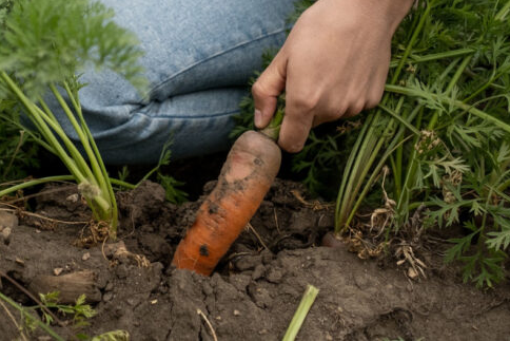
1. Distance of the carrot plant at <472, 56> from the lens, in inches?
About 39.1 inches.
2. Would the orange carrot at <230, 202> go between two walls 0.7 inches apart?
No
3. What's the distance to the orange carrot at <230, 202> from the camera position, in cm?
99.6 centimeters from the camera.
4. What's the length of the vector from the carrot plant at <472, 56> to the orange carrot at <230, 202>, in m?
The distance is about 0.235 meters.
